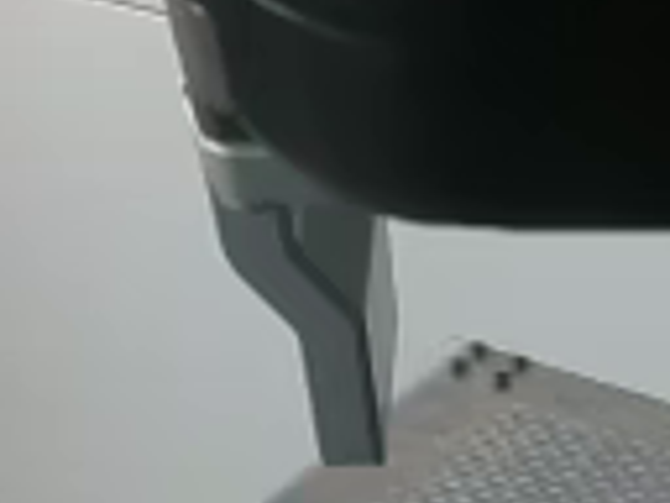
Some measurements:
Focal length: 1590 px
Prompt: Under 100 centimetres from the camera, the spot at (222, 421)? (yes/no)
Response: no

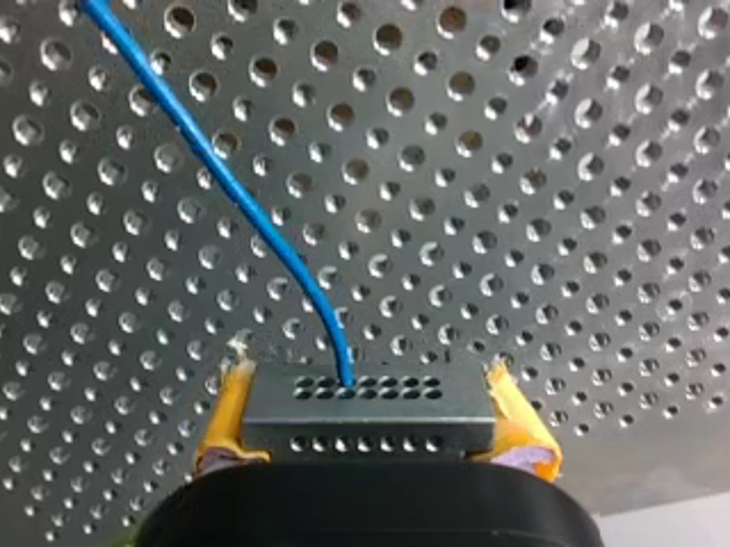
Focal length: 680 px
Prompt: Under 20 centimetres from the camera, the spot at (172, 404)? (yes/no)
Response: no

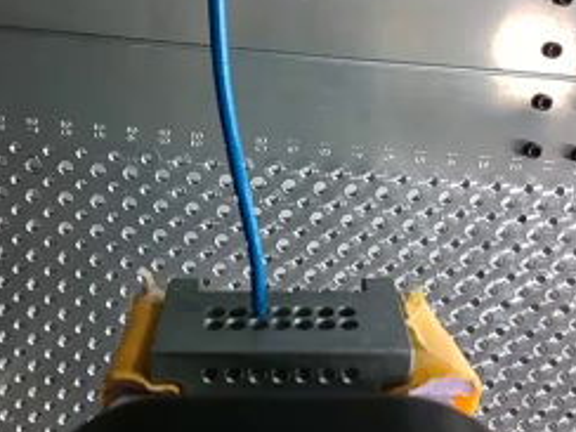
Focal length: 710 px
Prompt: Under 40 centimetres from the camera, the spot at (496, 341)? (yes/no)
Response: no

